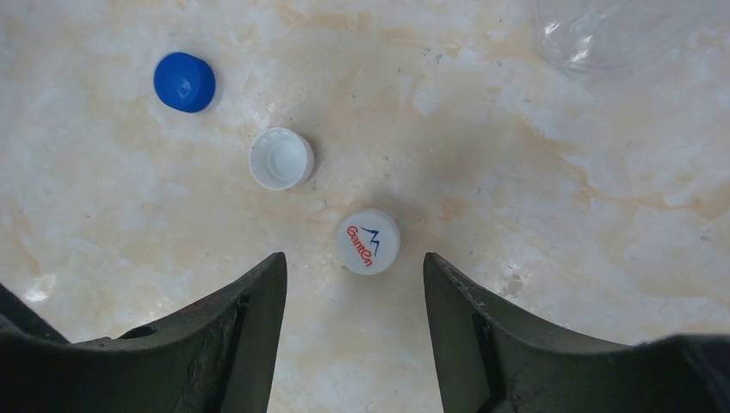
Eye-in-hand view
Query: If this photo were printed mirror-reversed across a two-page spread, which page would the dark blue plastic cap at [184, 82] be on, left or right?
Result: right
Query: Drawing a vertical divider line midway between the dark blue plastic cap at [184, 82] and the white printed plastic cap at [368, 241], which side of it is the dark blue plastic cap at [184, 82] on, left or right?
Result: left
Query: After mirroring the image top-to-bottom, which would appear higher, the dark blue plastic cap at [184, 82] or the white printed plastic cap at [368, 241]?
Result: the white printed plastic cap
